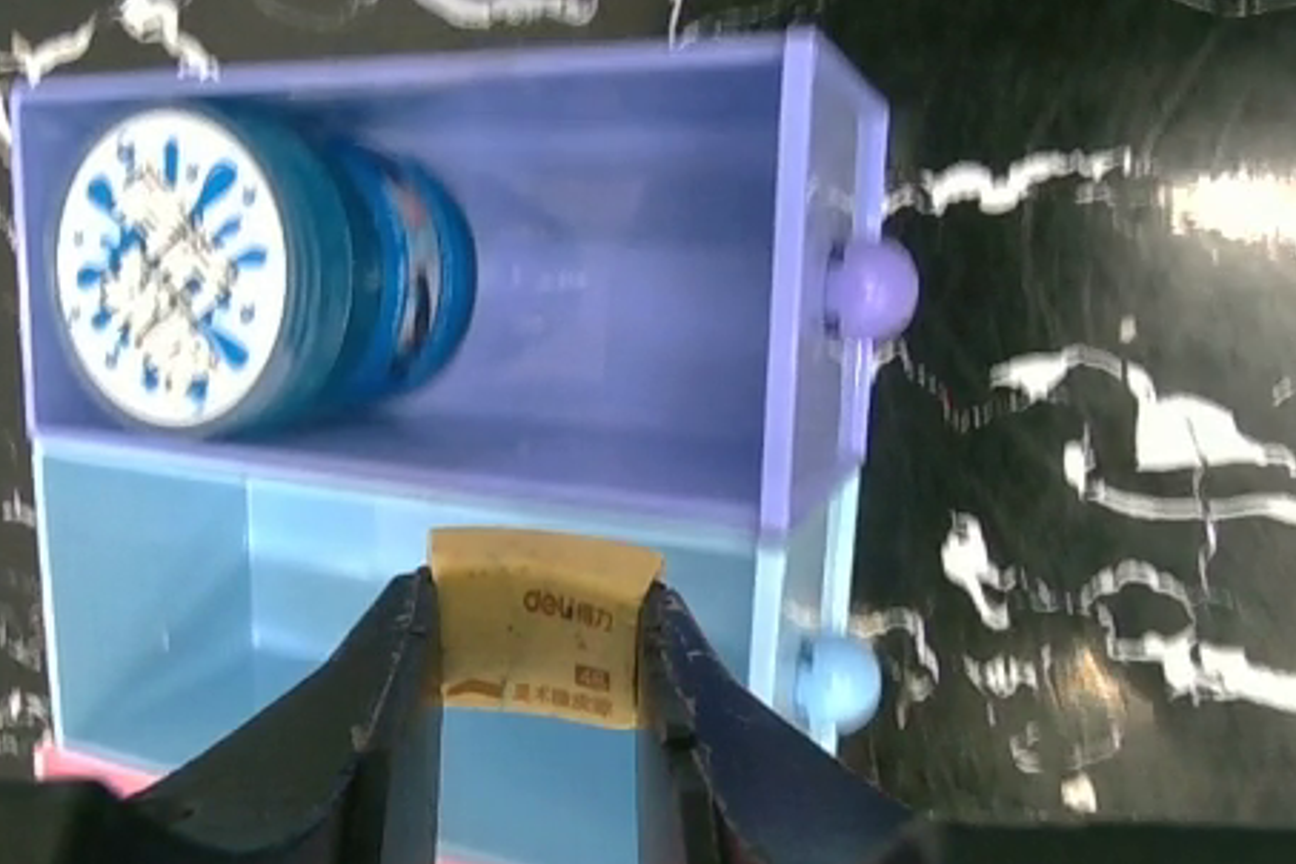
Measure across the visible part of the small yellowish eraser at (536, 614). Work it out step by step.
True size ≈ 2.3 cm
Opposite edges: (524, 714), (547, 533)
Size in the image = √((547 − 524)² + (714 − 533)²) = 182 px
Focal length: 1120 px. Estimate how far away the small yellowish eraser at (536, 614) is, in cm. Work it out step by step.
Distance = focal length × true size / size in the image = 1120 × 2.3 / 182 = 14.2 cm
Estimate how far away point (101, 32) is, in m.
0.305
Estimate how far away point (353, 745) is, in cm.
9.0
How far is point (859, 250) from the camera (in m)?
0.193
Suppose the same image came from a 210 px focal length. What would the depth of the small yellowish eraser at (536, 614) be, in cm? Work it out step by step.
Distance = focal length × true size / size in the image = 210 × 2.3 / 182 = 2.7 cm
